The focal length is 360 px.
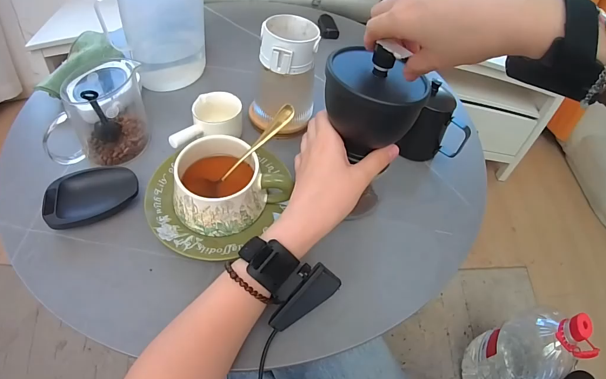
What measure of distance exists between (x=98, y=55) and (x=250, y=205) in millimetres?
407

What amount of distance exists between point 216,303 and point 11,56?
5.121ft

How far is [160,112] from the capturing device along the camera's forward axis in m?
0.505

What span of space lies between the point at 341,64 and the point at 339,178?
10.0cm

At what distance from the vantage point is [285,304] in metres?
0.301

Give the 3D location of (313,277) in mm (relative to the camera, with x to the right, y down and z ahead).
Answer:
(9, 75, 305)

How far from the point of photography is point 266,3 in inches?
30.34

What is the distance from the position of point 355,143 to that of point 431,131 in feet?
0.606

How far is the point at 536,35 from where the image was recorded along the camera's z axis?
157 millimetres

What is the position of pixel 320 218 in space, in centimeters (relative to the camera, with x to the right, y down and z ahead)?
(1.4, 2.4, 29.2)

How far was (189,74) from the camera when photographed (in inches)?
20.69

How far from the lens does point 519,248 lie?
1.246 m

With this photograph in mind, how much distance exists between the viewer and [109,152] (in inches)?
16.64

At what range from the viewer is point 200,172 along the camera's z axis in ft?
1.212

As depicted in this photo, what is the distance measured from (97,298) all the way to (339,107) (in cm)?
30.2

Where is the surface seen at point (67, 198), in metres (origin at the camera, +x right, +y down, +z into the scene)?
(-0.267, 0.002, 0.351)

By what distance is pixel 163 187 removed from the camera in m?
0.378

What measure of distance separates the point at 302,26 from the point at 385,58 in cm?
16.8
